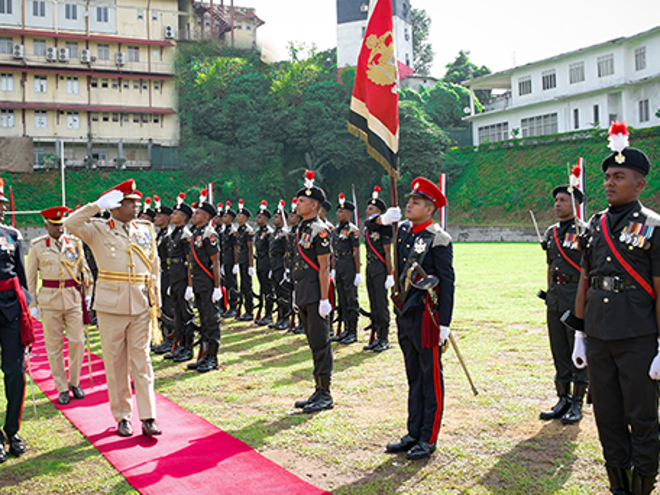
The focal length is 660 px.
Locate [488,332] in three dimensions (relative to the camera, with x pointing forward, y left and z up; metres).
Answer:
(10.88, -2.55, -1.36)

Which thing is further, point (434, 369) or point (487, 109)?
point (487, 109)

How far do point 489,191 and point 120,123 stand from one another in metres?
28.0

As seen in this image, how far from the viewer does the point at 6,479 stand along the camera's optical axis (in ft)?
16.8

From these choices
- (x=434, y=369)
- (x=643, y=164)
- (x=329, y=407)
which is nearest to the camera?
(x=643, y=164)

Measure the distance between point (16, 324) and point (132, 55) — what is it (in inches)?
1934

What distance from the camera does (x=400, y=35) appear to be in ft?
209

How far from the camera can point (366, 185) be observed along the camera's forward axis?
165ft

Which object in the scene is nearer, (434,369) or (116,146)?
(434,369)

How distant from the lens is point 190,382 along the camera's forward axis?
26.8 ft

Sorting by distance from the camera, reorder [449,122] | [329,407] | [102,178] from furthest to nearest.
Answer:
[449,122] > [102,178] > [329,407]

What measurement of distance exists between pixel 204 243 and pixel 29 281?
2.23 meters

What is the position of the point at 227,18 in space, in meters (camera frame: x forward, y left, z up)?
(59.09, 9.27, 20.83)

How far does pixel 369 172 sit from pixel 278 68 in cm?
1407

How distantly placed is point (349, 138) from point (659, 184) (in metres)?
21.0

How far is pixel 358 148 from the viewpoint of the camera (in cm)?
4854

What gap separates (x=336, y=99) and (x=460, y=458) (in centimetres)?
4646

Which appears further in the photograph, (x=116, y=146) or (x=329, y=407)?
(x=116, y=146)

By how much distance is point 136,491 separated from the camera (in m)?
4.82

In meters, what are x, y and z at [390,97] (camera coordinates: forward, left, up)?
(8.26, -0.75, 1.88)

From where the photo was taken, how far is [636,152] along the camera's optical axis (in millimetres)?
4309

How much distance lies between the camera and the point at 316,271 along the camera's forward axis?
7.02 metres

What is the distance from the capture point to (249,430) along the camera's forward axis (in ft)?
20.3
